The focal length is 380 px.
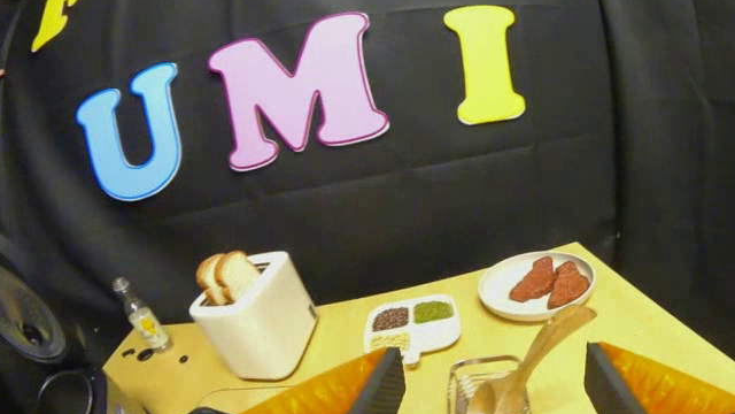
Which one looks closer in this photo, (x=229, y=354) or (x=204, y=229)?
(x=229, y=354)

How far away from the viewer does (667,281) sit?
2.446ft

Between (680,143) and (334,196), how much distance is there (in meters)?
0.85

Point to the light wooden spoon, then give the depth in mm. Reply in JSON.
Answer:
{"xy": [524, 375], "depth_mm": 250}

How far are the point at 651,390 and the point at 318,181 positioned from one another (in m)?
0.73

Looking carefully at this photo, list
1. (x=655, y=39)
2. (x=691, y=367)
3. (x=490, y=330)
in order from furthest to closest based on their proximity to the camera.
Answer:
(x=655, y=39)
(x=490, y=330)
(x=691, y=367)

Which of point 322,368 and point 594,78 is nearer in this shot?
point 322,368

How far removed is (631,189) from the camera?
2.676 feet

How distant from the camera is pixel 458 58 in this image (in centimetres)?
75.5

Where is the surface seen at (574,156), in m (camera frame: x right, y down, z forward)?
(0.526, -0.146, 0.829)

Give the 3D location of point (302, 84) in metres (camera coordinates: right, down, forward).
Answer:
(-0.149, -0.278, 0.725)

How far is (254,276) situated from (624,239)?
95.7 centimetres

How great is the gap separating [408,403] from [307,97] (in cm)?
64.4

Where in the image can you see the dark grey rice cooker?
(79,409)

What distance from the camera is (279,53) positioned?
2.317 feet

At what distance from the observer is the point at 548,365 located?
39.4 centimetres

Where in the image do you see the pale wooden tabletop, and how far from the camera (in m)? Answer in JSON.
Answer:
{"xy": [671, 330], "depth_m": 0.348}

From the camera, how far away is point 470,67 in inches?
30.02

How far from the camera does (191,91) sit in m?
0.71

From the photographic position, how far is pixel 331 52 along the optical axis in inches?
28.32
